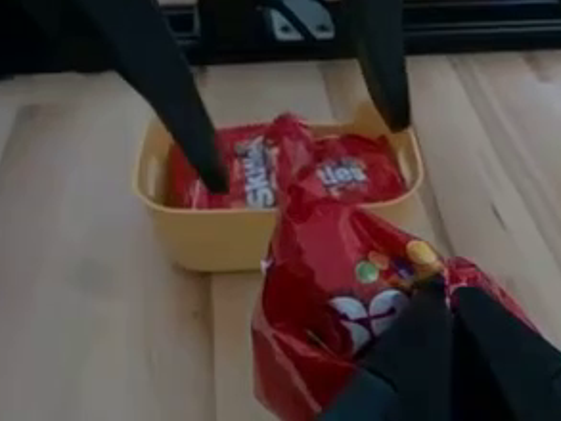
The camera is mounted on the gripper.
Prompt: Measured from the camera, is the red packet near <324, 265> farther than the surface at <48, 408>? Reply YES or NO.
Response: NO

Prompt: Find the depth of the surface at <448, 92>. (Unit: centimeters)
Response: Roughly 49.5 centimeters.

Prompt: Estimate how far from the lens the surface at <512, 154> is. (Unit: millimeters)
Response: 437 millimeters or so.

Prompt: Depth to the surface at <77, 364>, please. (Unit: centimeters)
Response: The surface at <77, 364> sits about 32.8 centimeters away.

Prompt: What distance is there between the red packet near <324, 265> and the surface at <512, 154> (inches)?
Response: That's roughly 14.3 inches.

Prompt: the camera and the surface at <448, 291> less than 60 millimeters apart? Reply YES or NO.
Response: NO

